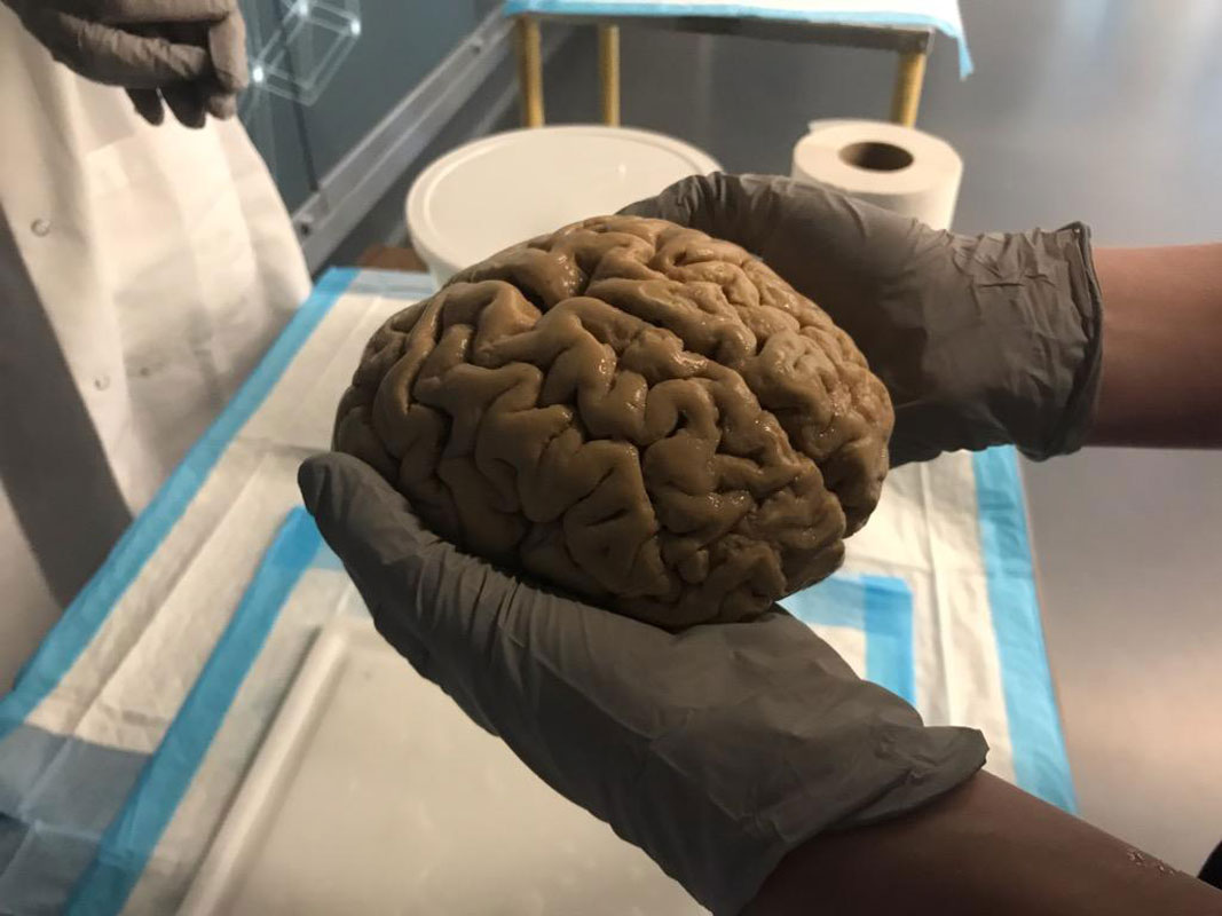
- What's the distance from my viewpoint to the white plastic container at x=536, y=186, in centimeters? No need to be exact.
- Approx. 100 centimeters
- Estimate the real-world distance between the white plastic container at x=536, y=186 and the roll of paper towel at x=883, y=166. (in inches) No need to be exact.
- Approx. 10 inches
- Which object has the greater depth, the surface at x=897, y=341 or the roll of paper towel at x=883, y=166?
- The roll of paper towel at x=883, y=166
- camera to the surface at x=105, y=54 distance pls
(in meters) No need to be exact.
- Approx. 0.69 meters
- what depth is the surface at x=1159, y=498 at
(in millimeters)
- Approx. 1062 millimeters
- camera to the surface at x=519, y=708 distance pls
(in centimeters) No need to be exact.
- Approx. 60 centimeters
